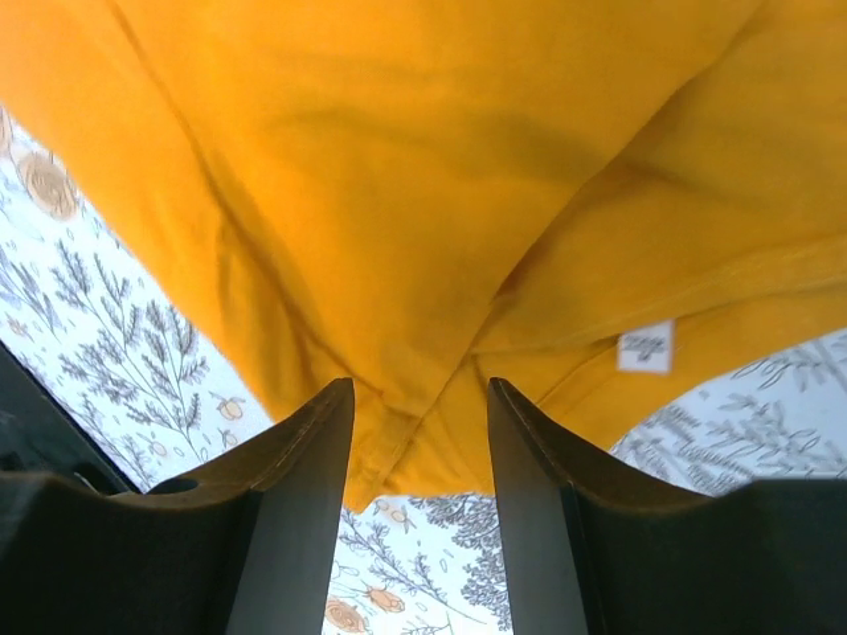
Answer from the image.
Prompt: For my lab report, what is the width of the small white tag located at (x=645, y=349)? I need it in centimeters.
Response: roughly 1.5 cm

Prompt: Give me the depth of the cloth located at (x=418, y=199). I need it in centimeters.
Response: roughly 14.7 cm

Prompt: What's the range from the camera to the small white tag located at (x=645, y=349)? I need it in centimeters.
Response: roughly 15.0 cm

